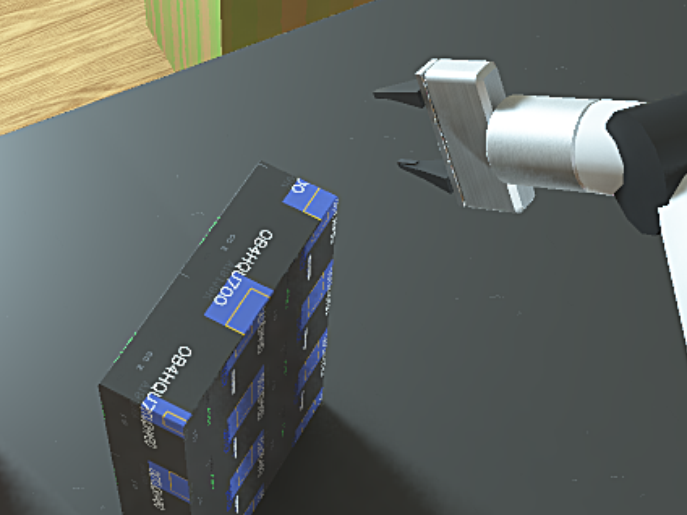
What is the distance between the camera and the surface at 308,289? Reply in plain English.
The depth is 42.0 inches.
Can you see whether the box seen at 222,378 or the surface at 420,423 is farther from the camera? Reply in plain English.
Probably the surface at 420,423.
What's the camera's distance to the surface at 271,404? Reply in plain English.
The camera is 44.0 inches from the surface at 271,404.
Could you check if the surface at 273,426 is closer to the camera than 30 inches? (Y/N)
N
Where along the depth axis is the surface at 303,395, counting from the camera? Reply in plain English.
47.6 inches from the camera.
